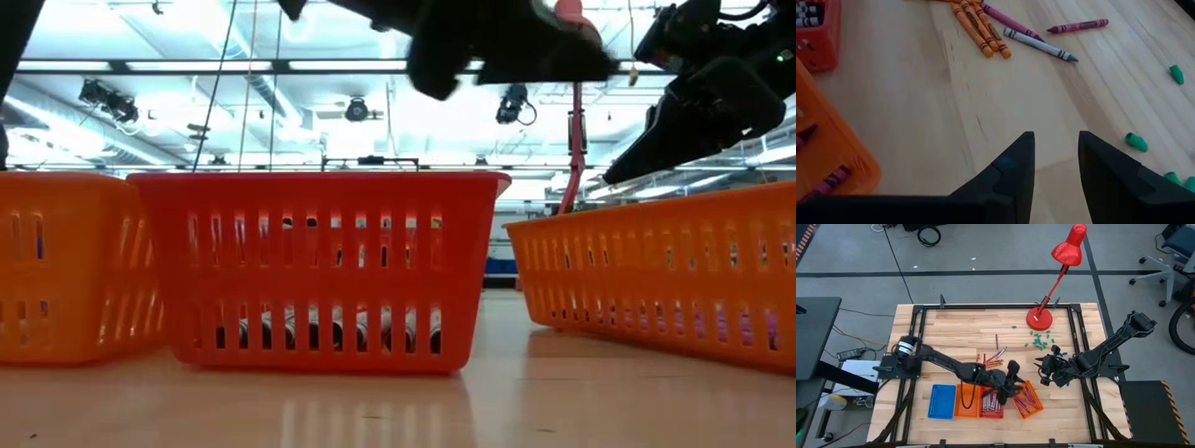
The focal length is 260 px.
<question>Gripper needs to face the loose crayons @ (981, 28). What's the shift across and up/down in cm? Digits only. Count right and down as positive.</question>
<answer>[-6.5, -2.3]</answer>
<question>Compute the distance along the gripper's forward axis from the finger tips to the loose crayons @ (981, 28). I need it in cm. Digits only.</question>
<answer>20.4</answer>
